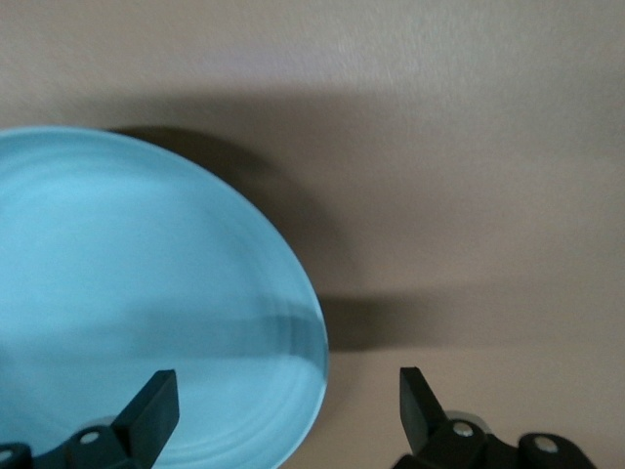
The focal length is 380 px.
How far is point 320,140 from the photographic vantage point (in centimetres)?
15.7

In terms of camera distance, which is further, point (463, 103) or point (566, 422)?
point (566, 422)

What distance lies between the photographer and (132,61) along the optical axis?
0.484ft

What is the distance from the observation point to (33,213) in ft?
0.550

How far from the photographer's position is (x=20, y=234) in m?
0.171

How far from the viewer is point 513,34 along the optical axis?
142 millimetres

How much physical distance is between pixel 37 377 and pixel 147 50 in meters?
0.176

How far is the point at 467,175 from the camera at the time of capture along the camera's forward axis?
16.1 cm

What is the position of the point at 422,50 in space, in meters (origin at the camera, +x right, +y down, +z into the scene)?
(0.041, -0.072, 0.145)

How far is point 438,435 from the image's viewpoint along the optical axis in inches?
4.01

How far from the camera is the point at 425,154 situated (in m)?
0.158

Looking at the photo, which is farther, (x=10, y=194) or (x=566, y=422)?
(x=566, y=422)

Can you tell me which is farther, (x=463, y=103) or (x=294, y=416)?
(x=294, y=416)

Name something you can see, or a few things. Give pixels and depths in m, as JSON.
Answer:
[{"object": "light blue plate", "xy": [127, 293], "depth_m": 0.181}]

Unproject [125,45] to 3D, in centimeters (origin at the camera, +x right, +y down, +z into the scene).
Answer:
(-7.4, -7.4, 14.6)

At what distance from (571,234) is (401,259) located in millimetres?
77

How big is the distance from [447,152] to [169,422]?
0.501ft

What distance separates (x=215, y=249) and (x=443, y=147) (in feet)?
0.357
